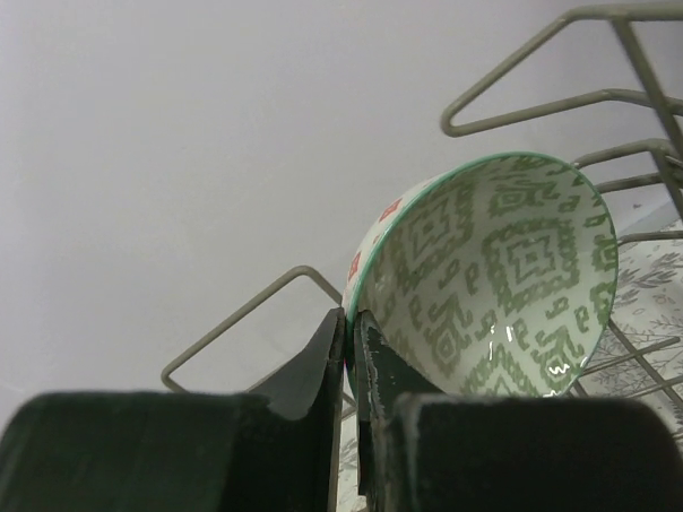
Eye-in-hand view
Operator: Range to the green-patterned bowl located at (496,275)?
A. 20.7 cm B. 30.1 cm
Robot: A. 20.7 cm
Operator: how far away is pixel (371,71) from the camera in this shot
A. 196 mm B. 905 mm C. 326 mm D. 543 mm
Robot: C. 326 mm
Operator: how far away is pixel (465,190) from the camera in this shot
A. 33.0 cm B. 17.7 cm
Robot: B. 17.7 cm
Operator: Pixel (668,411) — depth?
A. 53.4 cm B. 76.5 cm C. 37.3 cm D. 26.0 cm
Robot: D. 26.0 cm
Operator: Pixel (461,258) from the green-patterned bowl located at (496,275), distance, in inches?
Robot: 0.8 in
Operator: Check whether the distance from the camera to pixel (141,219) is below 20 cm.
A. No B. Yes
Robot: A. No
